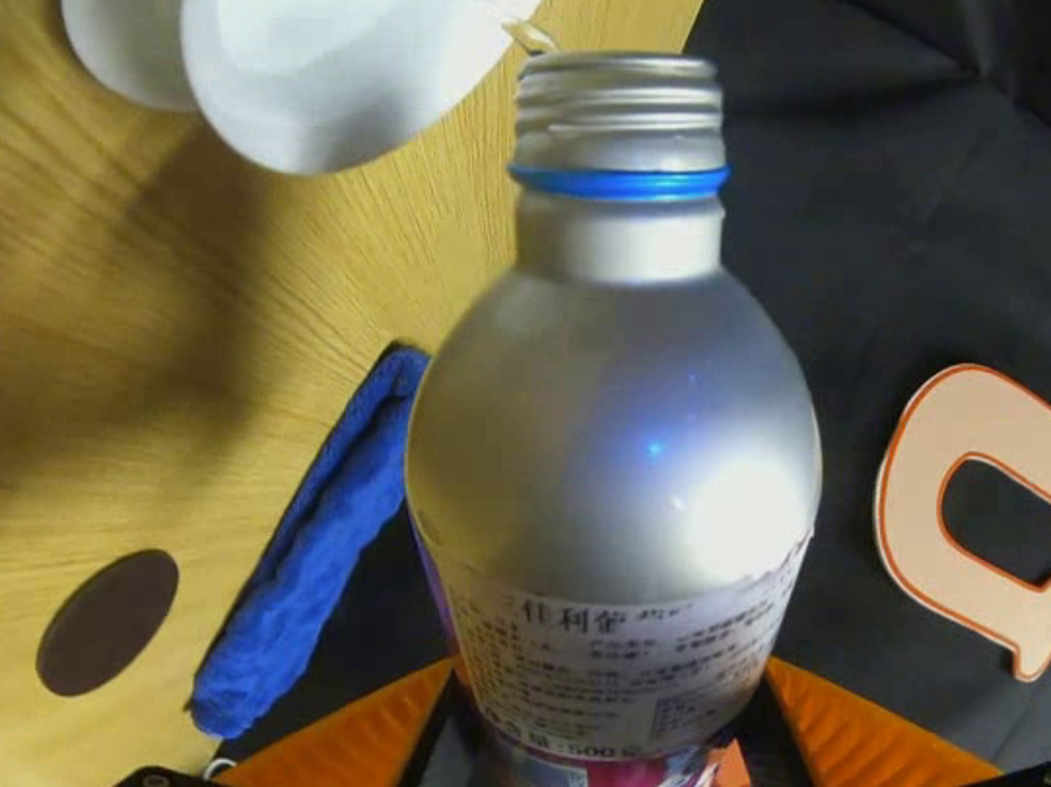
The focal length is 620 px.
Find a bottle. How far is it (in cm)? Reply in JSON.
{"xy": [616, 426], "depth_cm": 7.0}
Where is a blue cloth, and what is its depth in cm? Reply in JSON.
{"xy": [348, 498], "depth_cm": 31.9}
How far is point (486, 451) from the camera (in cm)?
7.4
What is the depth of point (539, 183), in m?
0.07
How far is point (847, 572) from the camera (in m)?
0.49
